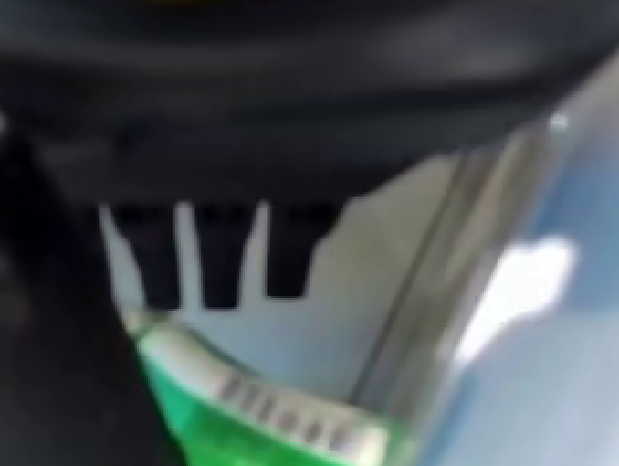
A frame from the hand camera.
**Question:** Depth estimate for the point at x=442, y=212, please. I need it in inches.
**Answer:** 9.0

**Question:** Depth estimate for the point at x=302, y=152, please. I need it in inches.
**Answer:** 2.5

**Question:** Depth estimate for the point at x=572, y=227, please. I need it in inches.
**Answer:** 5.5

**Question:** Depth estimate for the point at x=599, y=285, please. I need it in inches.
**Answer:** 5.1

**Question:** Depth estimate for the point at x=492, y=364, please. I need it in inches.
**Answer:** 5.1

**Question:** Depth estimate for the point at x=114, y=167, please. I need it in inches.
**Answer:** 2.6

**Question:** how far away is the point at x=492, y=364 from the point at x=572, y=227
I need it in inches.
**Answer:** 1.4

